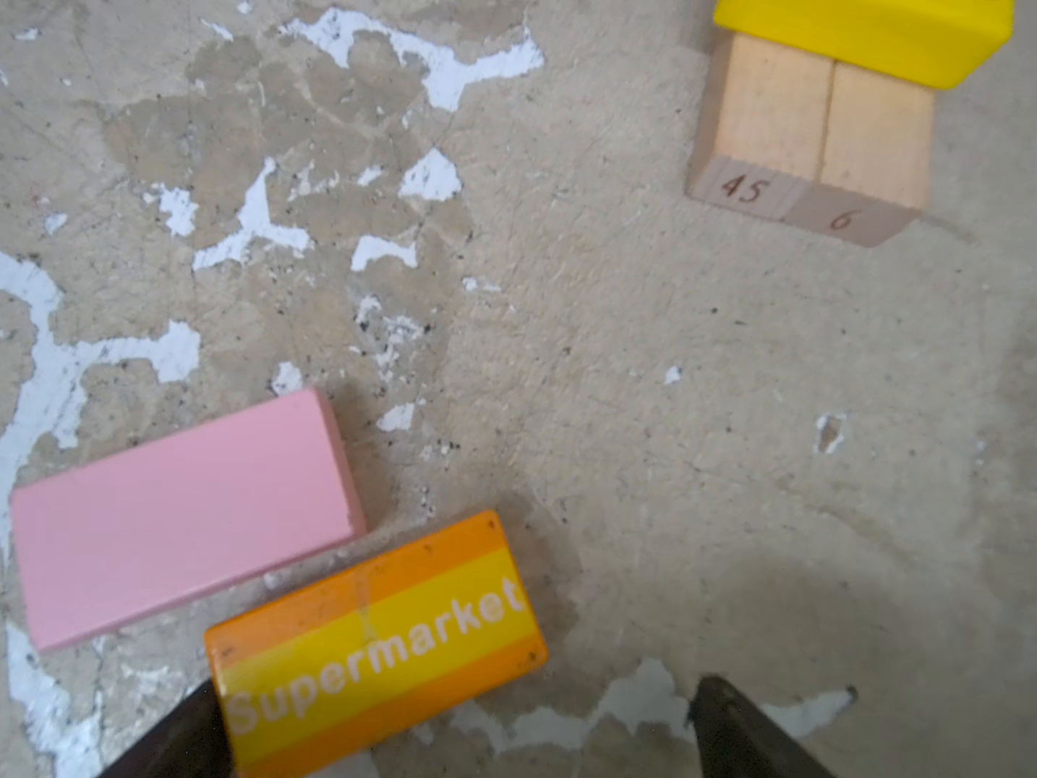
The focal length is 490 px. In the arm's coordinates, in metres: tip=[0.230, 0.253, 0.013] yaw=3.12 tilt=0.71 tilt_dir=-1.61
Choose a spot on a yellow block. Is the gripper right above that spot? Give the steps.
Yellow block: pixel (923, 40)
Where the gripper would land: (456, 710)
Offset right in the image ≈ 0.102 m
Offset up in the image ≈ 0.129 m
Image right, in the arm's axes = (cos(yaw), sin(yaw)) = (cos(3.12), sin(3.12)) = (-1.000, 0.022)
Image up, in the arm's axes = (-sin(yaw), cos(yaw)) = (-0.022, -1.000)
Move = offset right * image right + offset up * image up = 0.102 * (-1.000, 0.022) + 0.129 * (-0.022, -1.000) = (-0.105, -0.127) m
Goal = tip + move = (0.230, 0.253) + (-0.105, -0.127) = (0.125, 0.126) m
Length of the move = sqrt((-0.105)^2 + (-0.127)^2) = 0.165 m
Lined up (within 0.02 m)? 0.165 >= 0.02, so no
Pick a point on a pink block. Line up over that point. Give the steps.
Pink block: pixel (147, 528)
Where the gripper would land: (456, 710)
Offset right in the image ≈ -0.058 m
Offset up in the image ≈ 0.032 m
Image right, in the arm's axes = (cos(yaw), sin(yaw)) = (cos(3.12), sin(3.12)) = (-1.000, 0.022)
Image up, in the arm's axes = (-sin(yaw), cos(yaw)) = (-0.022, -1.000)
Move = offset right * image right + offset up * image up = -0.058 * (-1.000, 0.022) + 0.032 * (-0.022, -1.000) = (0.057, -0.033) m
Goal = tip + move = (0.230, 0.253) + (0.057, -0.033) = (0.287, 0.220) m
Length of the move = sqrt(0.057^2 + (-0.033)^2) = 0.066 m
Lined up already (within 0.02 m)? 0.066 >= 0.02, so no
